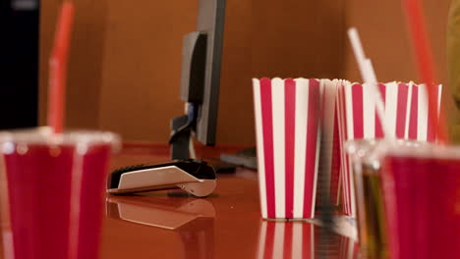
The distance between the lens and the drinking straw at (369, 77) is 92.8 centimetres.
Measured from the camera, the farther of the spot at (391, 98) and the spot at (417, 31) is the spot at (391, 98).
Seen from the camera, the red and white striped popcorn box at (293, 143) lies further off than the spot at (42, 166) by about 48.1 centimetres.
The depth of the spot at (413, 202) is 86.6 centimetres.
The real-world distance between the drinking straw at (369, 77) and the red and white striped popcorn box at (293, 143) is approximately 46.5 centimetres.
